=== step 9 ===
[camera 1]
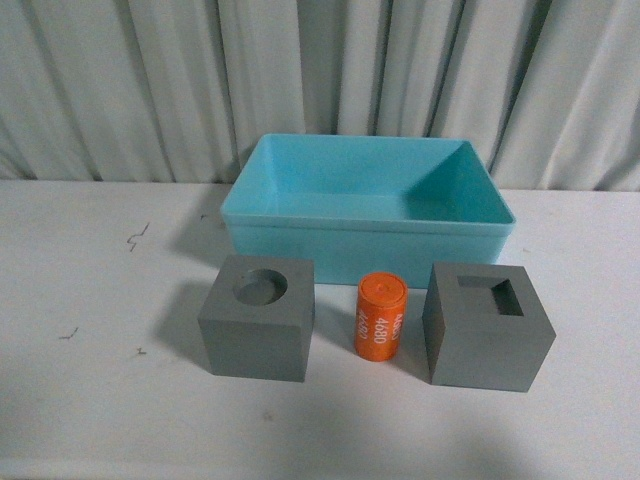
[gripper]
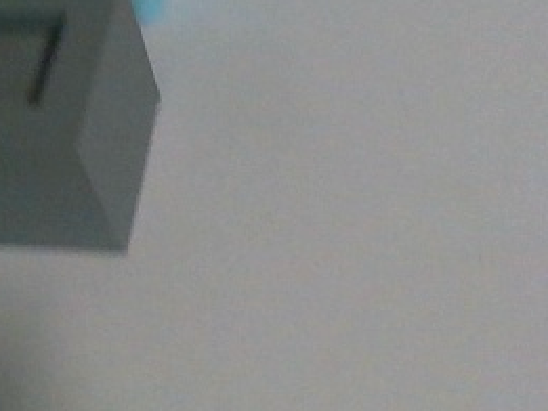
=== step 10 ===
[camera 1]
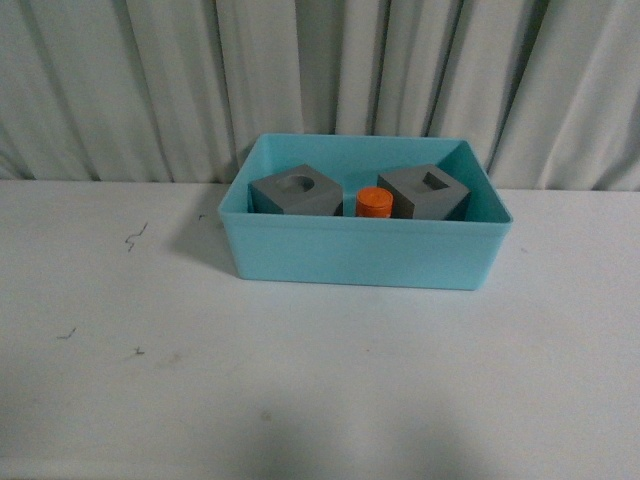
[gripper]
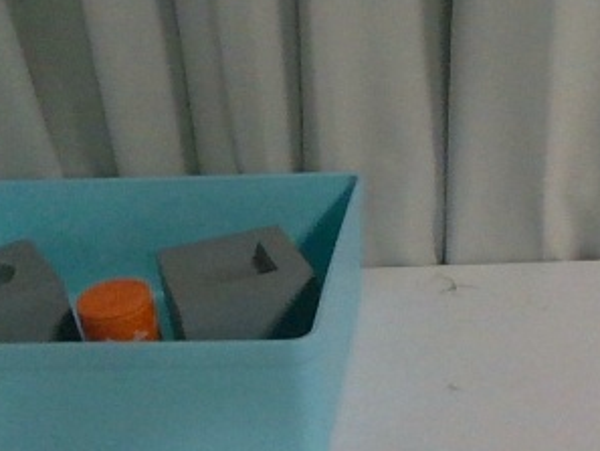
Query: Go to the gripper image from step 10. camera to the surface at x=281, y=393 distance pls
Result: 0.443 metres
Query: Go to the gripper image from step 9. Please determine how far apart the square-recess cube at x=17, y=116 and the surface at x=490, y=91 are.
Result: 0.218 metres
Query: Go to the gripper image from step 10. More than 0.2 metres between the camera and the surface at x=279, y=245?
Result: yep
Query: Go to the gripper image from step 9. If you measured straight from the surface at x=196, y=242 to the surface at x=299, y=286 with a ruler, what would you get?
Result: 0.050 metres
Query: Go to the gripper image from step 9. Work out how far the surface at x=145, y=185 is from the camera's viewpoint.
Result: 0.388 metres
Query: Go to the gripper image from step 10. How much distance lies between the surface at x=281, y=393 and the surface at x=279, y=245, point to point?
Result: 0.147 metres
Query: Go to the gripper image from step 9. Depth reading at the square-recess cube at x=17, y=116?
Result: 0.309 metres
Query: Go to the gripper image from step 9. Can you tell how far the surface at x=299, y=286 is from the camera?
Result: 0.355 metres
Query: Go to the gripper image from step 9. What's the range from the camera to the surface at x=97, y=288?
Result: 0.361 metres
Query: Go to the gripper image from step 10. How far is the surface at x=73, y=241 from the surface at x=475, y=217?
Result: 0.331 metres
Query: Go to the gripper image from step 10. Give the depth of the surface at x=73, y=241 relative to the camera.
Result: 0.689 metres
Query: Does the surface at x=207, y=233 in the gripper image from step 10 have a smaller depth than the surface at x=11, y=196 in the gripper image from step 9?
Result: nope
